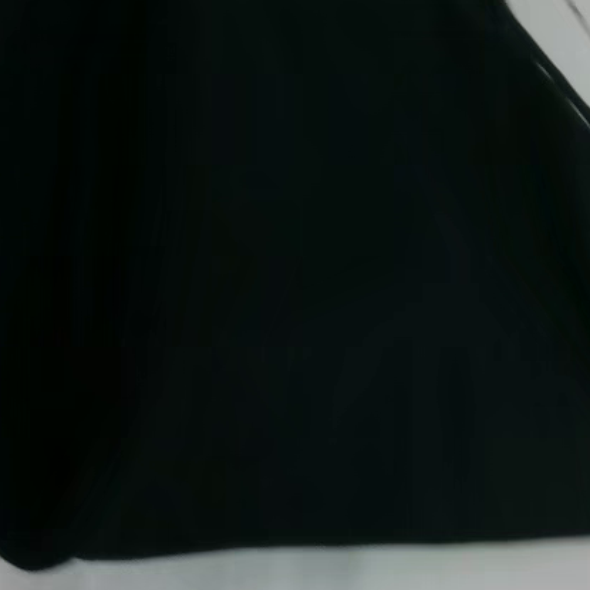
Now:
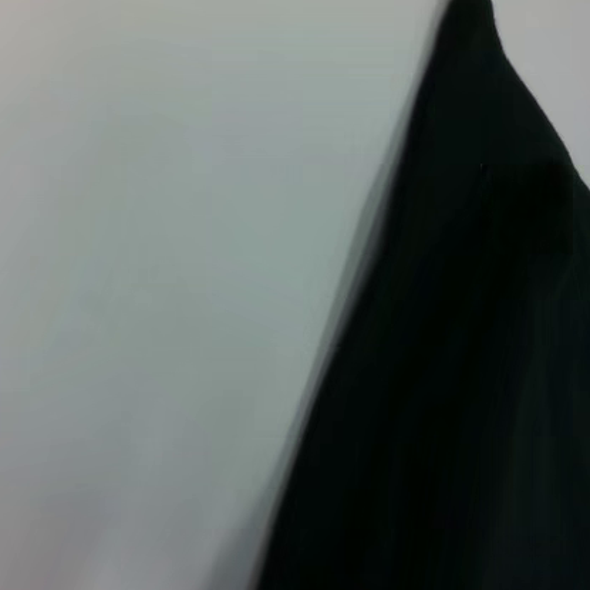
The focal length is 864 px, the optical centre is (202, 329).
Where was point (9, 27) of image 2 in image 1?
out of view
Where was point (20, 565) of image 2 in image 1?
out of view
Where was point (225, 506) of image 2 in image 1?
out of view
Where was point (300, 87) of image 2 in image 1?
out of view
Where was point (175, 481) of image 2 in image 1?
out of view
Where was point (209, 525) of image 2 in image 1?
out of view
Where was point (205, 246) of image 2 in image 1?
out of view
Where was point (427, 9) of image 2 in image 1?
out of view
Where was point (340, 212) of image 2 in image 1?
out of view
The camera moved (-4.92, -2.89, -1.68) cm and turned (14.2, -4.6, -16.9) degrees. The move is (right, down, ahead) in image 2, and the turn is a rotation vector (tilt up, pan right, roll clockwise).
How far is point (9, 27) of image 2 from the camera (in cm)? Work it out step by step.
Match in image 1: out of view, so can't triangulate
Estimated depth ≈ 14.8 cm
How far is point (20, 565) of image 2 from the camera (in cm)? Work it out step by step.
Match in image 1: out of view, so can't triangulate
Estimated depth ≈ 14.7 cm
